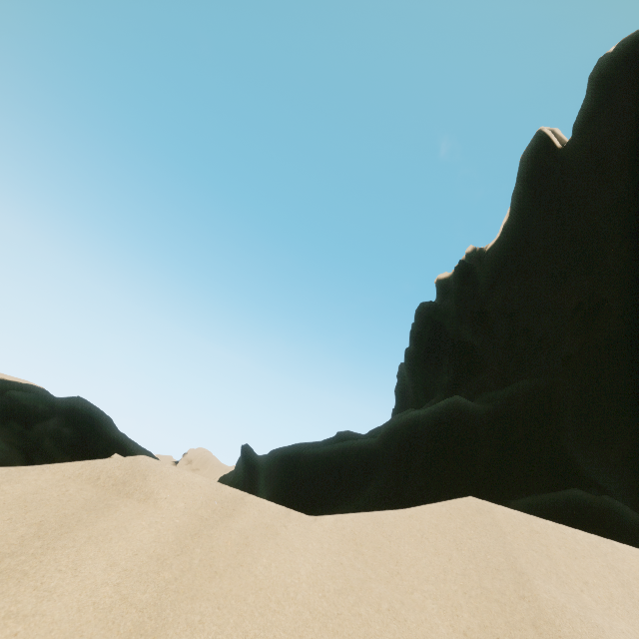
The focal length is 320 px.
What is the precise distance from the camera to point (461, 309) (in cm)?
2355

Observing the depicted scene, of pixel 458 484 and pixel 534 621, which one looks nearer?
pixel 534 621

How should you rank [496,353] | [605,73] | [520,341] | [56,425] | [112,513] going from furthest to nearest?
[496,353]
[520,341]
[605,73]
[56,425]
[112,513]

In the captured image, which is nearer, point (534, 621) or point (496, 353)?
point (534, 621)

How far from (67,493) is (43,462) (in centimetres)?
1035

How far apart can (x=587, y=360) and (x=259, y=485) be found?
67.8 feet

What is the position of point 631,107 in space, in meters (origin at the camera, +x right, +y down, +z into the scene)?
(11.81, -8.03, 12.09)

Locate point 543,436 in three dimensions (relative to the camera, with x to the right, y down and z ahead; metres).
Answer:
(8.96, 4.69, 12.77)

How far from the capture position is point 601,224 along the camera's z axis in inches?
515

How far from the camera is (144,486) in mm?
1386

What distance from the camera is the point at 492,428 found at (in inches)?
535

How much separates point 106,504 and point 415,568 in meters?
1.37

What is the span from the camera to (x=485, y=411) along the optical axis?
1413 cm

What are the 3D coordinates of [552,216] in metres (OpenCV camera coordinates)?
(11.87, -5.26, 16.27)

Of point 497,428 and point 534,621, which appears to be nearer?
point 534,621

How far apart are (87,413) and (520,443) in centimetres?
1636

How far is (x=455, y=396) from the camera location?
1478 centimetres

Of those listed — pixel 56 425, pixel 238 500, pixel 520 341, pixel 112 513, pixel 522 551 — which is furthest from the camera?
pixel 520 341

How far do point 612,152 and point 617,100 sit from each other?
1.95 metres

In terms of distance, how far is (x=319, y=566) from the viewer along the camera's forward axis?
130 centimetres

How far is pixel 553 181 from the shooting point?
53.7ft

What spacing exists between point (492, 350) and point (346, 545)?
21505 millimetres

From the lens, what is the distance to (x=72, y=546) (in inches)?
40.8
